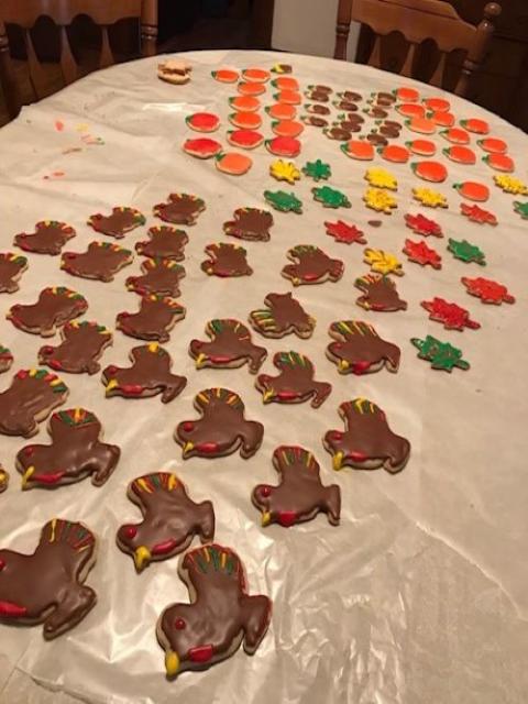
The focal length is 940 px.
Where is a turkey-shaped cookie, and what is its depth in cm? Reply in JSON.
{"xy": [211, 613], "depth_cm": 63.4}
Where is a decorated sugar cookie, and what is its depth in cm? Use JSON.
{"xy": [68, 453], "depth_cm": 70.9}
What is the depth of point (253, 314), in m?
0.87
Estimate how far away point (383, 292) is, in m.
0.92
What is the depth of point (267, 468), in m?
0.74
